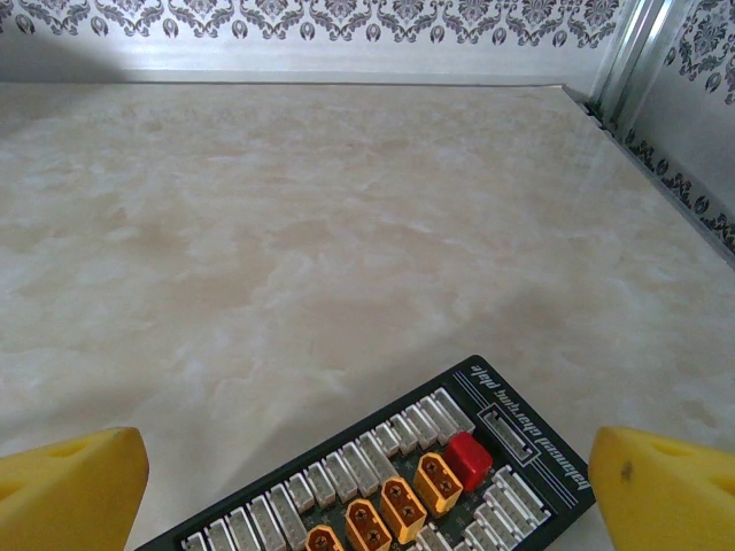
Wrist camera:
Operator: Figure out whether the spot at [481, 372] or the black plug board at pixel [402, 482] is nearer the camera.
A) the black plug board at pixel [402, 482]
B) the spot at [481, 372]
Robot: A)
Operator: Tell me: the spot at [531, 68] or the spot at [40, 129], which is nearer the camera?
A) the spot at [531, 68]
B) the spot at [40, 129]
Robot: B)
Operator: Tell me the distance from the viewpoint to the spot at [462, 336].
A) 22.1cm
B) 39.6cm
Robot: A)
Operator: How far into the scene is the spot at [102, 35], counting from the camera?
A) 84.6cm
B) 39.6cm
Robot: B)
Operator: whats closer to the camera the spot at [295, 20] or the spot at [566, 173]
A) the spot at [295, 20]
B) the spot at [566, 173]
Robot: B)
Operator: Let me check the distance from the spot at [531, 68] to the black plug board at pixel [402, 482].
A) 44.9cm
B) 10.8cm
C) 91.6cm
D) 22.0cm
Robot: A)
